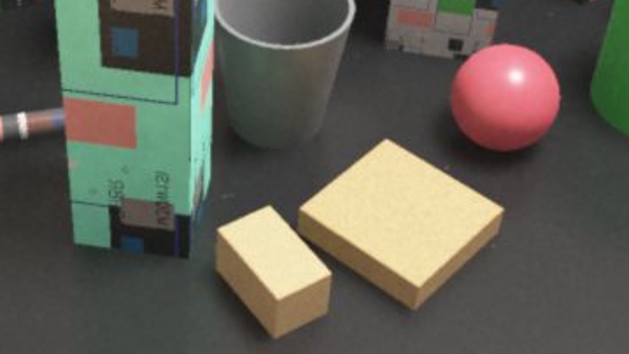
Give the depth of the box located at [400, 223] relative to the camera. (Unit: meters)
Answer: 0.751 m.
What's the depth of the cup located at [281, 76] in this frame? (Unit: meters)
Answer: 0.764 m.
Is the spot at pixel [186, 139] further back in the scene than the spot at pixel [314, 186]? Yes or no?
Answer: No.
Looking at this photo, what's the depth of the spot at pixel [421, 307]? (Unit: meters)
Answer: 0.736 m.
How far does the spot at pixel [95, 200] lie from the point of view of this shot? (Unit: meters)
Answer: 0.720 m.
